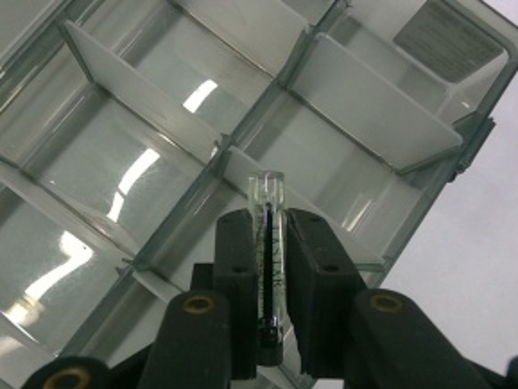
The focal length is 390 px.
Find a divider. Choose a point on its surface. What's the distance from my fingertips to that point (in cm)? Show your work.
Where the fingertips would meet: at (270, 241), depth: about 11.4 cm
Divider: at (337, 85), depth: about 14.2 cm
Ahead = object depth - fingertip depth = 14.2 - 11.4 = 2.8 cm
Right of the fingertips: about 2.7 cm
Down from the fingertips: about -5.5 cm
Straight-line distance = sqrt(ahead^2 + right^2 + down^2) = sqrt(2.8^2 + 2.7^2 + (-5.5)^2) = 6.7 cm
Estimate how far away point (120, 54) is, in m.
0.158
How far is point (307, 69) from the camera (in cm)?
14.3
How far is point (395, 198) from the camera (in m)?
0.165
